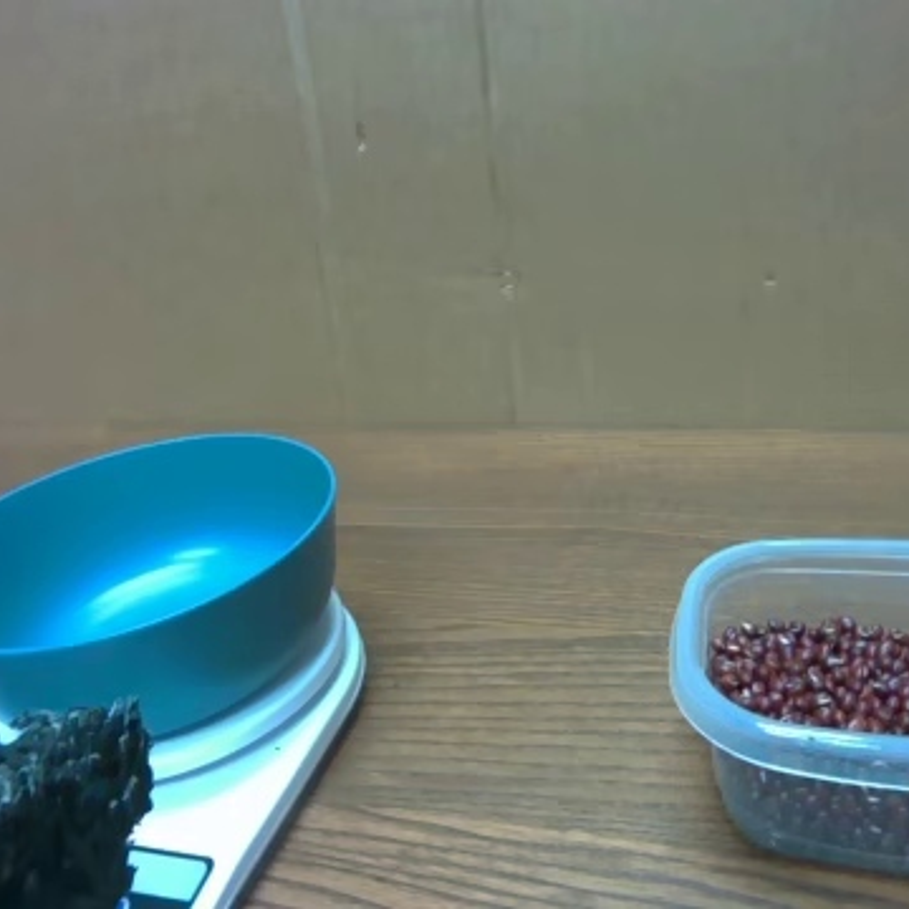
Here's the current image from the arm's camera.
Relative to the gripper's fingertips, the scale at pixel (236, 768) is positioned 5 in to the left, 7 in down and 6 in forward.
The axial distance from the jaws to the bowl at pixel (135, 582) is 10 in.
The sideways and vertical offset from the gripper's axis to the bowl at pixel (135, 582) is 8 in to the left and 6 in down.
